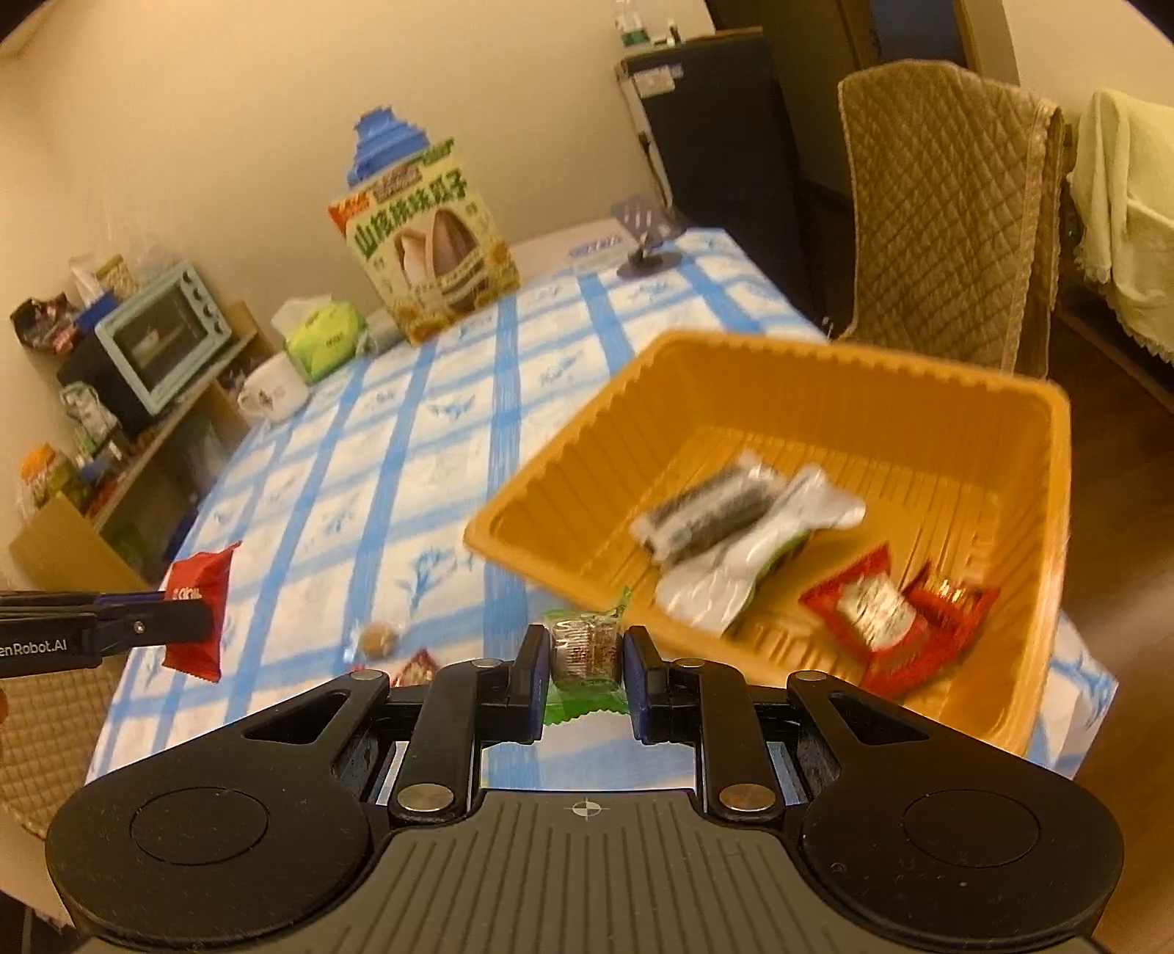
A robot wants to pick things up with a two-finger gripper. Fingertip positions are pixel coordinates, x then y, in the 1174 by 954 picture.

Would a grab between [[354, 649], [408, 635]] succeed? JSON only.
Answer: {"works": true}

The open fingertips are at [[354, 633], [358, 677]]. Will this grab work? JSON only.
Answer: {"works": false, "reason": "slips"}

